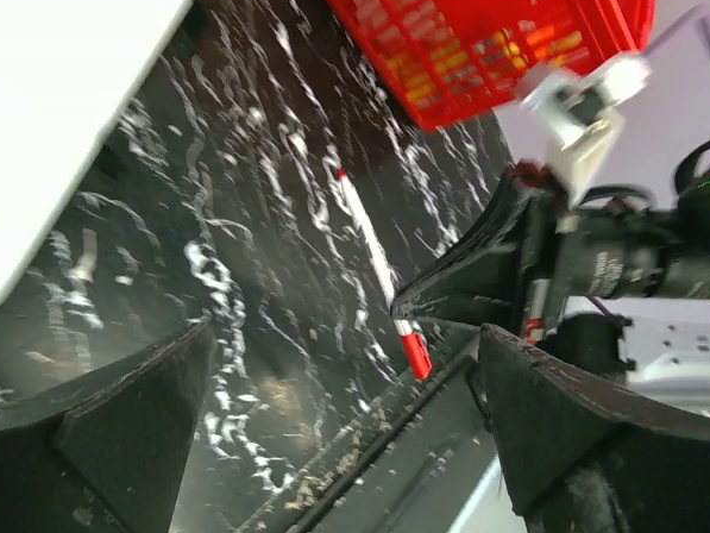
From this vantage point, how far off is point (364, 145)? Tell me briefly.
20.0 in or so.
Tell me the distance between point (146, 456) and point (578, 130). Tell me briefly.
They're about 9.6 in apart.
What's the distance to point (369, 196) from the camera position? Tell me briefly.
About 19.5 in from the camera.
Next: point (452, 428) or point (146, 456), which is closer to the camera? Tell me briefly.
Closer: point (146, 456)
